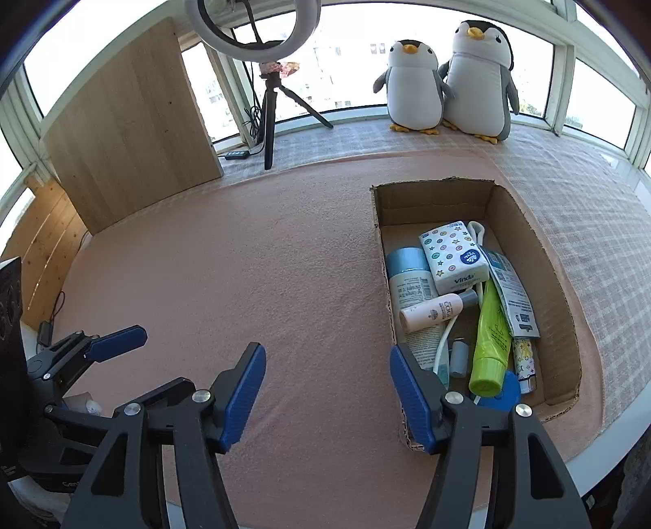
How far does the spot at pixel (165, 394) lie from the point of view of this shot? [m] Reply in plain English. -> It's 0.114 m away.
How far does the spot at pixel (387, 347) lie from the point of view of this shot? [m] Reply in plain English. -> It's 0.234 m away.
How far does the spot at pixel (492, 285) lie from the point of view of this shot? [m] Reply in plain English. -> It's 0.206 m away.
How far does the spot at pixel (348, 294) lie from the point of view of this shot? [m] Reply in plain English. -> It's 0.272 m away.
